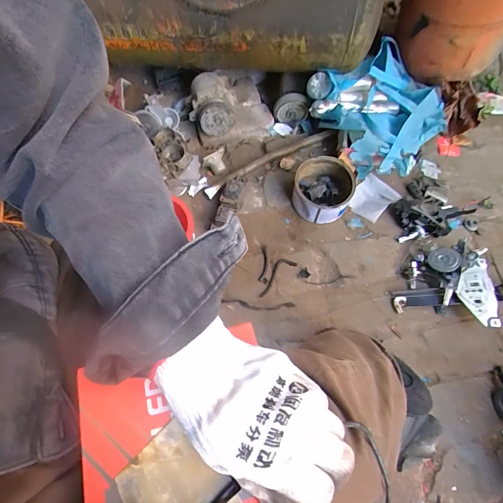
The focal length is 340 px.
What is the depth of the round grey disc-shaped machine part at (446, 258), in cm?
82.5
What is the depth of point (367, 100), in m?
0.91
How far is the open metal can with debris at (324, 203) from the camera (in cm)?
91.1
